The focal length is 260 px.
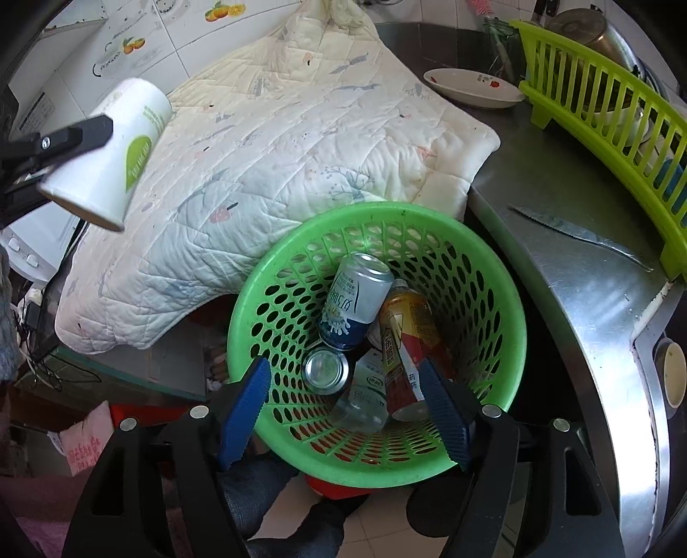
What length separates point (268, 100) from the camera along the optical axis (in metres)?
0.43

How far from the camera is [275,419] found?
0.672 ft

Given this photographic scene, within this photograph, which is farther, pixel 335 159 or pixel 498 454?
pixel 335 159

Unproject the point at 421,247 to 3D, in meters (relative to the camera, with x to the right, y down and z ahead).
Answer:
(0.090, -0.051, 0.292)

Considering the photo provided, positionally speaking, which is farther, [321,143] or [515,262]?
[321,143]

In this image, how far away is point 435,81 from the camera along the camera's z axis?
34.5 cm

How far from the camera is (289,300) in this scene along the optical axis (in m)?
0.31

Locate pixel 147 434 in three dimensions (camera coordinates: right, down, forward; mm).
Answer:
(-64, 47, 60)

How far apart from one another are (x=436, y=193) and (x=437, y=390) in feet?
0.73

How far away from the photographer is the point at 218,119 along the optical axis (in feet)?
1.44

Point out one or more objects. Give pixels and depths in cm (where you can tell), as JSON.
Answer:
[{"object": "lime dish rack", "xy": [611, 141]}, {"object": "cup", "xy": [116, 150]}, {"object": "steel counter", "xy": [579, 280]}, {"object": "knife", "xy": [579, 236]}, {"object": "silver can", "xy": [325, 370], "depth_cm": 32.4}, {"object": "red-gold can", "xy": [406, 338], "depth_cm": 26.5}]

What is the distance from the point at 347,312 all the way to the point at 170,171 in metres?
0.40

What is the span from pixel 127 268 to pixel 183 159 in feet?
0.78

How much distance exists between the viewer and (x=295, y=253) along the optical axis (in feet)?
0.93

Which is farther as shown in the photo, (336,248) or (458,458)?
(336,248)

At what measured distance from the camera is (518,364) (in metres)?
0.17

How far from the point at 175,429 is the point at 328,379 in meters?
0.27

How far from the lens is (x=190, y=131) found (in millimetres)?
451
